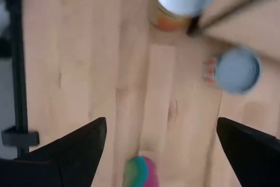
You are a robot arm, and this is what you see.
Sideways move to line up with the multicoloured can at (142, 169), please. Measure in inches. left: 0.8 in
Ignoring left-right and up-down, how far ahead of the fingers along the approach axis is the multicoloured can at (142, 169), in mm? 116 mm
